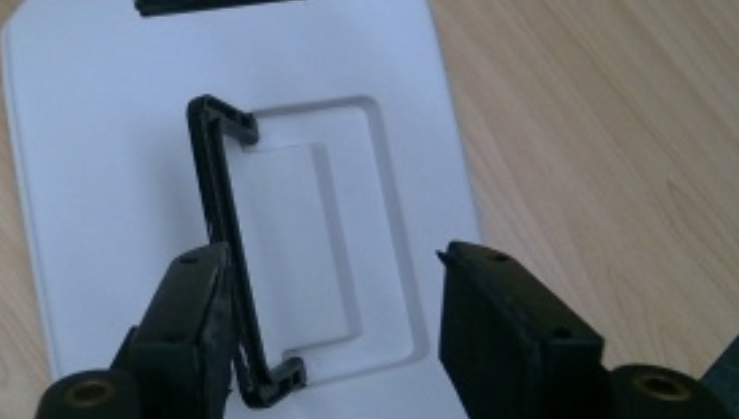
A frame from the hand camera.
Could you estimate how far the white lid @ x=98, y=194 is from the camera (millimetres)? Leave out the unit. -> 214
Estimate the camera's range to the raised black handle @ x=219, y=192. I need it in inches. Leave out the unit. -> 7.4
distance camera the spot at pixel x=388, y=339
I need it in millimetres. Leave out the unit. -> 241
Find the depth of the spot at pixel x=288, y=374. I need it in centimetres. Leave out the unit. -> 20.8
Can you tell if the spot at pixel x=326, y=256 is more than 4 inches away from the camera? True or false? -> True
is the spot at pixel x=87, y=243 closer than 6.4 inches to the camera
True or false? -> False
